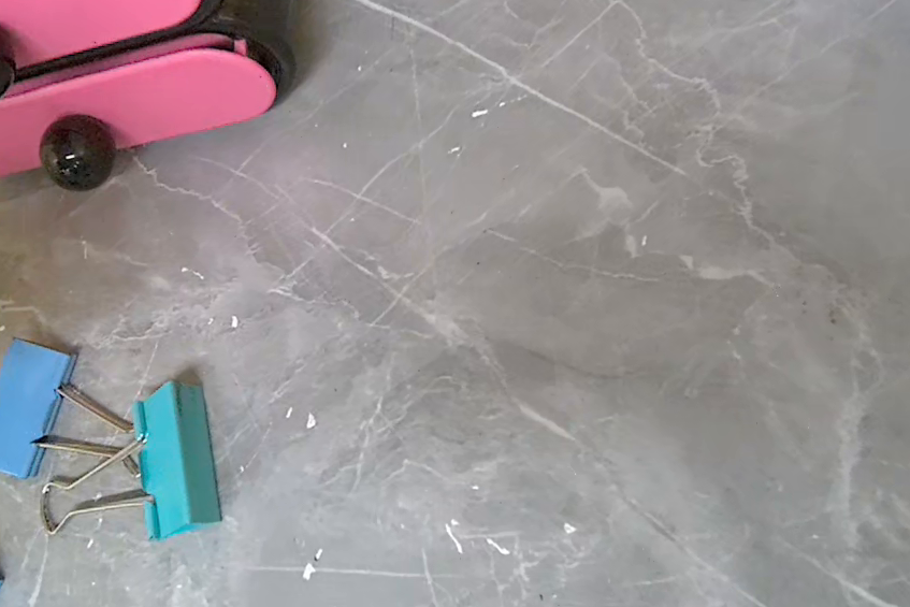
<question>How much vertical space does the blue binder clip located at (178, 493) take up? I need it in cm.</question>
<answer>1.8 centimeters</answer>
